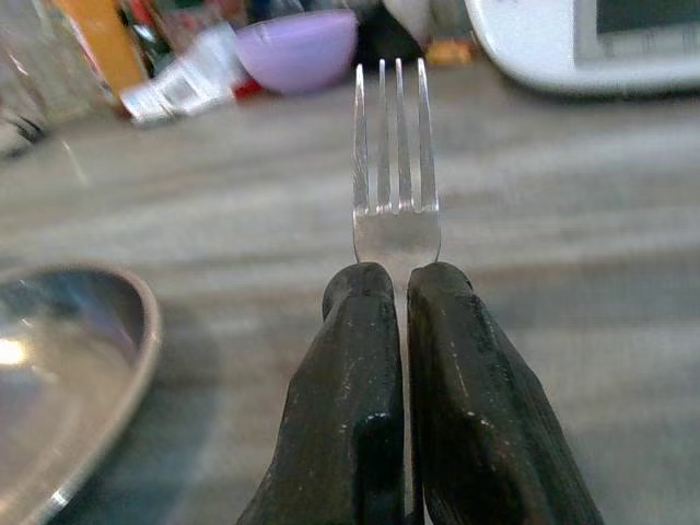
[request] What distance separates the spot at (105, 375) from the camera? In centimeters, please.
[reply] 17.0 centimeters
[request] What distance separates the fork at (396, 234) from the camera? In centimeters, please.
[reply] 12.1 centimeters
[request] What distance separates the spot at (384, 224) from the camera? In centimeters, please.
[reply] 12.3 centimeters
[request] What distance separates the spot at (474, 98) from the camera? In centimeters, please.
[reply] 40.0 centimeters
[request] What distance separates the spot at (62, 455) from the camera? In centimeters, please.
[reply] 14.6 centimeters
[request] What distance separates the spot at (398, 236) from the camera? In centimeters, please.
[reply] 12.0 centimeters
